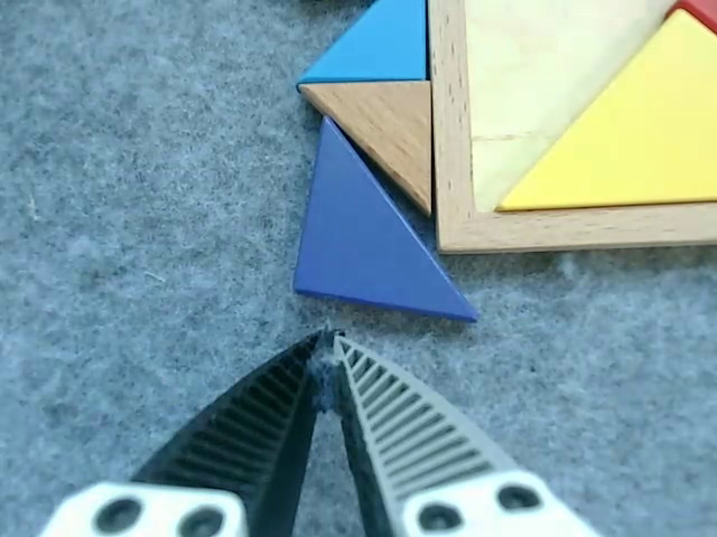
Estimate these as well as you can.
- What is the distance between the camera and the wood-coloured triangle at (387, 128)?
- 126 mm.
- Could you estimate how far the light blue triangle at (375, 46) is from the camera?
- 129 mm.
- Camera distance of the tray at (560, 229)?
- 121 mm.
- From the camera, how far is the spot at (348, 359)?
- 115 mm.
